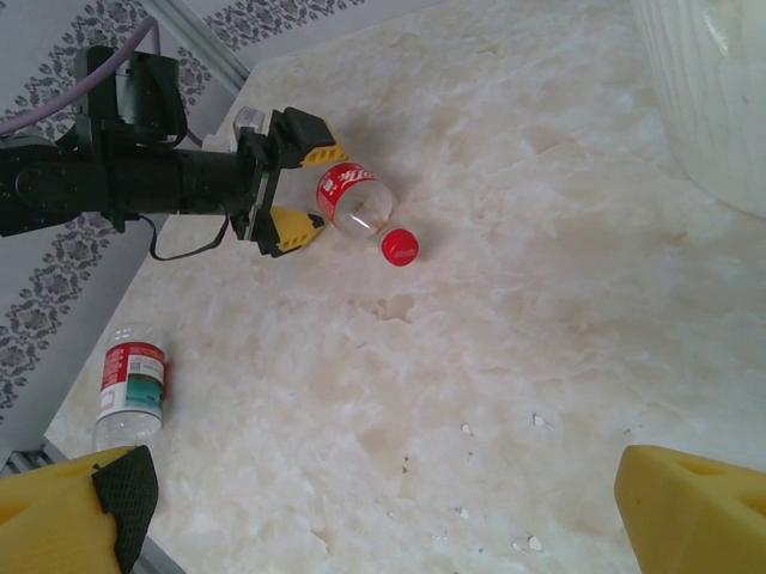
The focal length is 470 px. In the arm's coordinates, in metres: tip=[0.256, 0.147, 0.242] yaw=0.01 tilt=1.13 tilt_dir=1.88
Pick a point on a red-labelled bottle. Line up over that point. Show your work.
Red-labelled bottle: at (352, 197)
Spot straight below the gripper: (610, 552)
Error right in the image ≈ -0.139 m
Error up in the image ≈ 0.292 m
Image right, in the arm's axes = (cos(yaw), sin(yaw)) = (cos(0.01), sin(0.01)) = (1.000, 0.010)
Image up, in the arm's axes = (-sin(yaw), cos(yaw)) = (-0.010, 1.000)
Move = error right × image right + error up × image up = -0.139 × (1.000, 0.010) + 0.292 × (-0.010, 1.000) = (-0.142, 0.291) m
Target = tip + move = (0.256, 0.147) + (-0.142, 0.291) = (0.114, 0.438) m
Length of the move = √((-0.142)² + 0.291²) = 0.324 m
Lined up before moving (within 0.02 m)? 0.324 ≥ 0.02, so no
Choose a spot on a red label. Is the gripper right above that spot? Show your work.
Red label: at (344, 176)
Spot straight below the gripper: (610, 552)
Error right in the image ≈ -0.143 m
Error up in the image ≈ 0.314 m
Image right, in the arm's axes = (cos(yaw), sin(yaw)) = (cos(0.01), sin(0.01)) = (1.000, 0.010)
Image up, in the arm's axes = (-sin(yaw), cos(yaw)) = (-0.010, 1.000)
Move = error right × image right + error up × image up = -0.143 × (1.000, 0.010) + 0.314 × (-0.010, 1.000) = (-0.146, 0.313) m
Target = tip + move = (0.256, 0.147) + (-0.146, 0.313) = (0.110, 0.460) m
Length of the move = √((-0.146)² + 0.313²) = 0.345 m
Lined up (within 0.02 m)? 0.345 ≥ 0.02, so no
